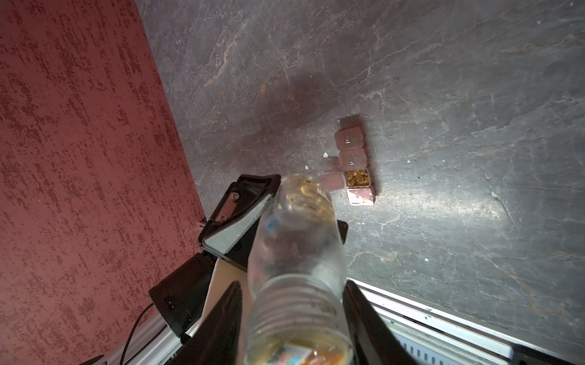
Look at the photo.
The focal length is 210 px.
> Under 51 cm from the camera, the containers at column 352, row 158? Yes or no?
yes
> I want to know how far pixel column 365, row 179 is from the camera. Round it.
about 31 cm
> From the camera's point of view, is pixel column 284, row 130 or pixel column 442, row 47 farther away?
pixel column 284, row 130
> For my depth test, please say which of pixel column 139, row 260 and pixel column 494, row 191 is the farther object.
pixel column 139, row 260
> Let me know the depth of pixel column 525, row 190. Round it.
about 22 cm
